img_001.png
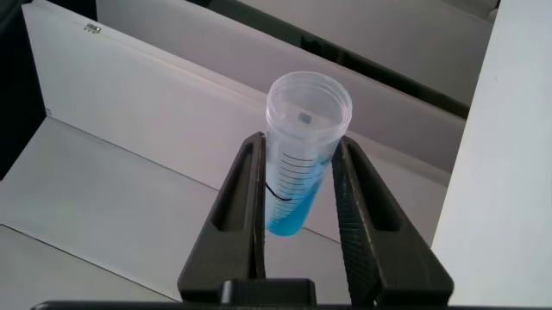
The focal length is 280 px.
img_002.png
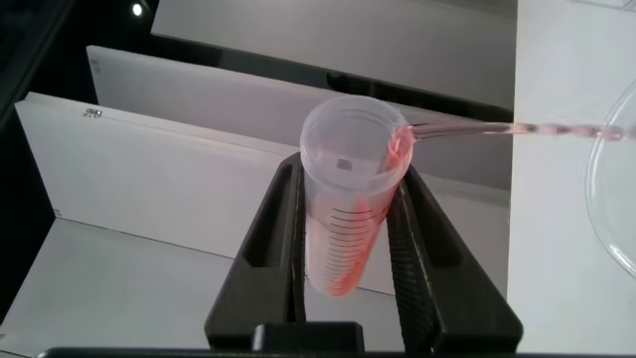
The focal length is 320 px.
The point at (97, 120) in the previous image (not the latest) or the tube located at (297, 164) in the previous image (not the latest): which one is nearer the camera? The tube located at (297, 164) in the previous image (not the latest)
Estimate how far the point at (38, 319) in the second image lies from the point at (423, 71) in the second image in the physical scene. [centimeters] Roughly 167.3 centimetres
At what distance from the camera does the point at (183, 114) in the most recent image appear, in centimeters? Roughly 111.0 centimetres
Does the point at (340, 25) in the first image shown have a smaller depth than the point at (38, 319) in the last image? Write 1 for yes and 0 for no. 0
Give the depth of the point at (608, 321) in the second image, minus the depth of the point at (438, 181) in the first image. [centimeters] -60.5 centimetres
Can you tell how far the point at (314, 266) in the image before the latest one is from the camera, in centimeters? Roughly 100.8 centimetres
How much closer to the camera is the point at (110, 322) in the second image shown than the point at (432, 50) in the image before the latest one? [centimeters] 38.5 centimetres
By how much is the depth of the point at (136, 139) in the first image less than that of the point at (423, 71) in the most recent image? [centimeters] 39.3 centimetres
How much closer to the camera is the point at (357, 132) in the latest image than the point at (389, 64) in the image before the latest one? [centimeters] 125.3 centimetres
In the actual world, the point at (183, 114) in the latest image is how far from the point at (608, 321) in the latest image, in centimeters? Roughly 114.9 centimetres
